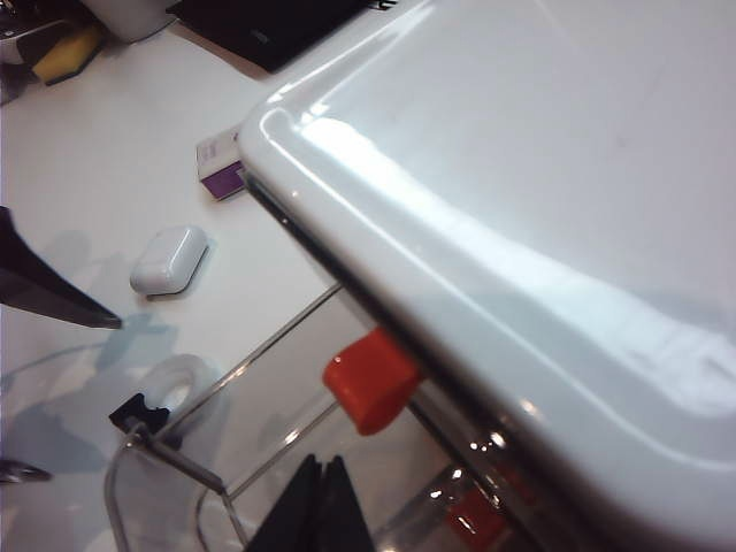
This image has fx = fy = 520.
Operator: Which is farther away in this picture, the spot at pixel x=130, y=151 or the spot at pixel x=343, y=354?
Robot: the spot at pixel x=130, y=151
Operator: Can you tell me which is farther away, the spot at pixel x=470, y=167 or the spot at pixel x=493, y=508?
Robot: the spot at pixel x=493, y=508
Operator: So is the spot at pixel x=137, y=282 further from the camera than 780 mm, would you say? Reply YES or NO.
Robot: NO
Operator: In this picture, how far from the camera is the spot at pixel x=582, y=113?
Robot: 86 mm
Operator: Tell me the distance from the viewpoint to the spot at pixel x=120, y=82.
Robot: 694 mm
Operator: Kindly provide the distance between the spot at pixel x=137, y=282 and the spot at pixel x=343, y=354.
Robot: 291 mm
